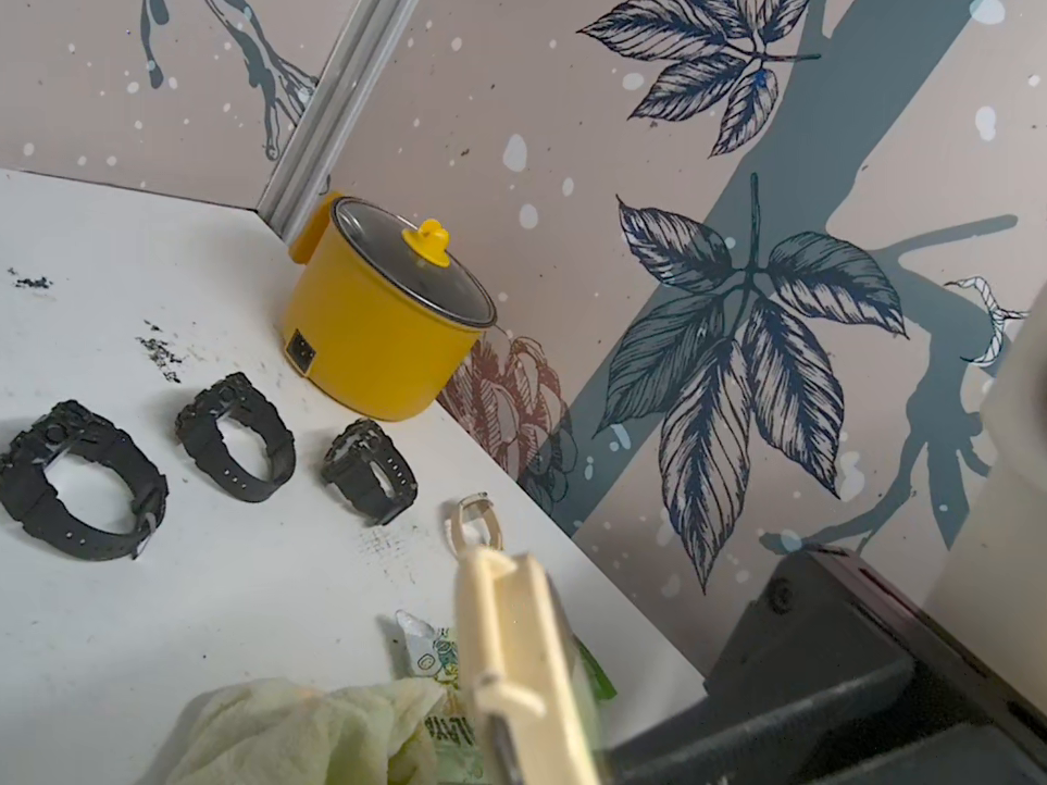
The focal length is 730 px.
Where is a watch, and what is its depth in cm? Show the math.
Pixel: (74, 431)
Endpoints: (42, 540), (121, 429)
Span in pixels = sqrt((121 - 42)**2 + (540 - 429)**2) = 136 px
Physical span ~ 7.5 cm
Depth = focal length * physical span / span in pixels = 730 * 7.5 / 136 = 40.3 cm
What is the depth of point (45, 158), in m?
0.651
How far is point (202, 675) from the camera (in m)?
0.374
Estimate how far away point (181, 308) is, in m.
0.606
